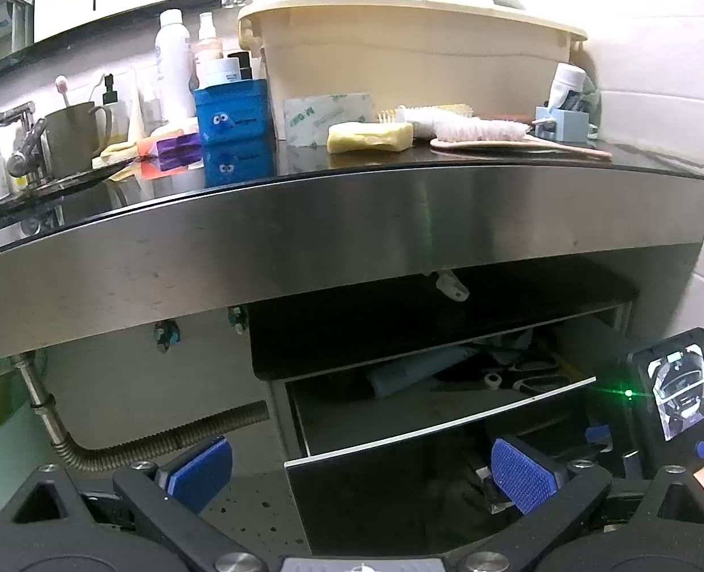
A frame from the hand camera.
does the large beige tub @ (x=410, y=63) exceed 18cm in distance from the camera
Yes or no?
Yes
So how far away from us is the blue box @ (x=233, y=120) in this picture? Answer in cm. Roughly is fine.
It's 50cm away.
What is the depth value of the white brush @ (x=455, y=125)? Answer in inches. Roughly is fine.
Around 12in.
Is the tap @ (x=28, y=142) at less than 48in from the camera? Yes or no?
Yes
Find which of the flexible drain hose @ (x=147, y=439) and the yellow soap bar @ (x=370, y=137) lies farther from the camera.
The flexible drain hose, it's more distant.
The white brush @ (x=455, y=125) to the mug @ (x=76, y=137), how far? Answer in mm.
roughly 590mm
